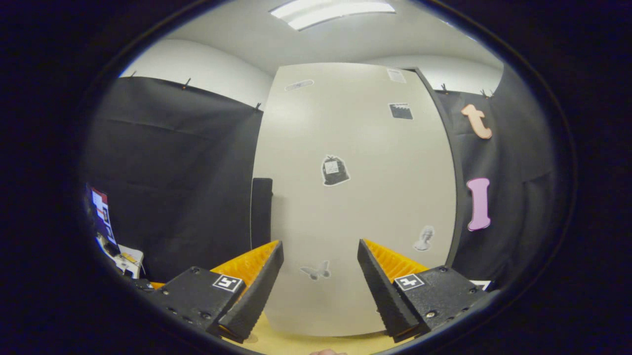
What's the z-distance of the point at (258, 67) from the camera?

133.7 centimeters

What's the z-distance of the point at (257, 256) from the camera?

11.3 centimeters

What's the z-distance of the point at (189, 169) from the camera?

58.6 centimeters

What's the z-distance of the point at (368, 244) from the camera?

13.2 centimeters

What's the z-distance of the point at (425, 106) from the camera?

26.2 centimeters

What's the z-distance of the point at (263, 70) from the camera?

134.4 centimeters

